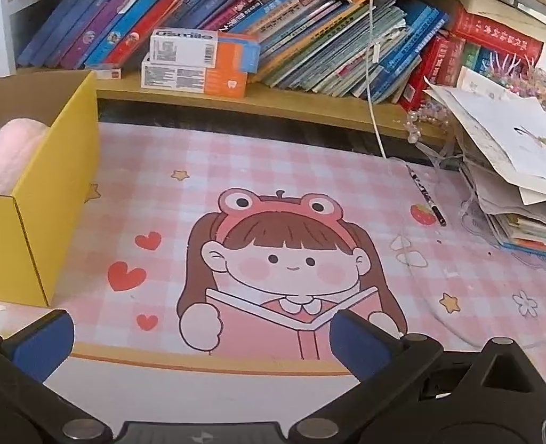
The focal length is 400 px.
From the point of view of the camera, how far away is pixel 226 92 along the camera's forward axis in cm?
52.9

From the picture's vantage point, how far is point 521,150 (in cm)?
42.0

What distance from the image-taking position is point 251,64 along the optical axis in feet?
1.67

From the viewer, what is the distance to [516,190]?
45.1cm

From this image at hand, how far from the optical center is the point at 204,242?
378mm

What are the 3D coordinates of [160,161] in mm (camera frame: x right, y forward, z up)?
(-133, 459, 73)

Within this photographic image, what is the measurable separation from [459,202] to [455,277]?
0.525 ft

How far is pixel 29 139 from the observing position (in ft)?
0.94

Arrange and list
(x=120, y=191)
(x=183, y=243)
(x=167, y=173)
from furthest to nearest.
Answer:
1. (x=167, y=173)
2. (x=120, y=191)
3. (x=183, y=243)

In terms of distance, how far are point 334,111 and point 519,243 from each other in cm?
32.8

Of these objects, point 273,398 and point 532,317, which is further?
point 532,317

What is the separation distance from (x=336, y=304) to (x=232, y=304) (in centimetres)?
9.5

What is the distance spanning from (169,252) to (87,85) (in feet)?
0.60

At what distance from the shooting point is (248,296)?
1.119 feet

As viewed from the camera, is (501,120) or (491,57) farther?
(491,57)

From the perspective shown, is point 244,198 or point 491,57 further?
point 491,57

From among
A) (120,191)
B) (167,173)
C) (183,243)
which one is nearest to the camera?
(183,243)

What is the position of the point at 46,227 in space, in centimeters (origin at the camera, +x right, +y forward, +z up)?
(-17.2, 26.8, -0.5)

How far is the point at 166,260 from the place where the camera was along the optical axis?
35.1cm

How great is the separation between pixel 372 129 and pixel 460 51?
231 millimetres

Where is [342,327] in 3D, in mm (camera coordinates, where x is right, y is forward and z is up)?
(25, 134, -36)

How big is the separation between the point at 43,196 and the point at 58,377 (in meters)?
0.14

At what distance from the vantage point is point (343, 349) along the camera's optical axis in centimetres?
13.1
